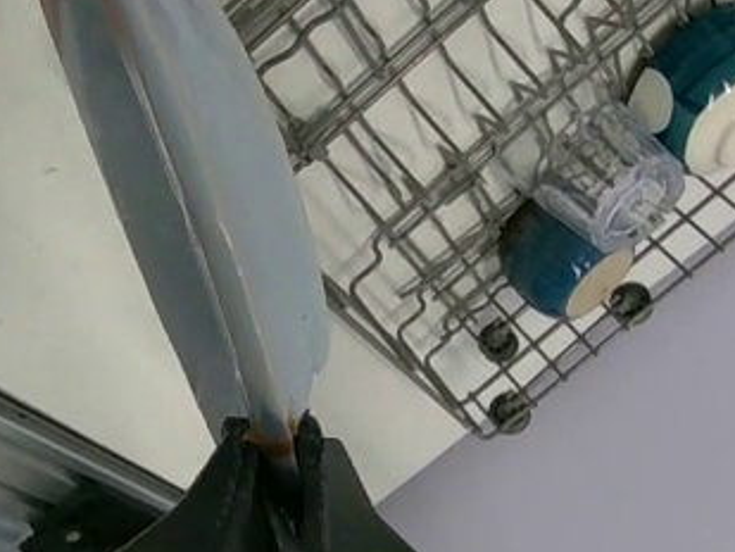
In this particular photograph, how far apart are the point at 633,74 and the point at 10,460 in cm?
46.8

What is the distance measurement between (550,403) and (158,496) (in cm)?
42.8

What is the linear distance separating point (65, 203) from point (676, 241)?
23.50 inches

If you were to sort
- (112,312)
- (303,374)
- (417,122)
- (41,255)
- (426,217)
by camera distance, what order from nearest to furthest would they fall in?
(303,374) → (41,255) → (112,312) → (417,122) → (426,217)

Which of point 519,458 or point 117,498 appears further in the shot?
point 519,458

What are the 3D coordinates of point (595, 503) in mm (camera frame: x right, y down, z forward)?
(213, 212, 866)

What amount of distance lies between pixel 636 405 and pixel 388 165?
45.1 centimetres

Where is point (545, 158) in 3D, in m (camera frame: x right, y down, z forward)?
(0.109, -0.071, 0.581)

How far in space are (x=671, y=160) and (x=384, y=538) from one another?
1.622 ft

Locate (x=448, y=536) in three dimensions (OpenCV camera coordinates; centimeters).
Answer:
(7.9, 25.4, 89.9)

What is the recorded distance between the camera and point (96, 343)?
52.4 centimetres

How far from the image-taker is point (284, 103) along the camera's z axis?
18.99 inches

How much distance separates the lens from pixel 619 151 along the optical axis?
0.54 meters

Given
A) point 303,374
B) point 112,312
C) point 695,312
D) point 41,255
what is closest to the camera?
point 303,374

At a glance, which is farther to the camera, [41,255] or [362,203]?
[362,203]

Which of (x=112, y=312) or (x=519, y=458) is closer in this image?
(x=112, y=312)

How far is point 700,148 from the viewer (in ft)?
2.03

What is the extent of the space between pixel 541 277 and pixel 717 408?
333mm

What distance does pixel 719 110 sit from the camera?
0.60 metres

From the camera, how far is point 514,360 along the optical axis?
2.442ft

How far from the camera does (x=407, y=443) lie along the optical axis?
832 mm

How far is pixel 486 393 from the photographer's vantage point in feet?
2.76

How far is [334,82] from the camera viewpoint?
0.48 m
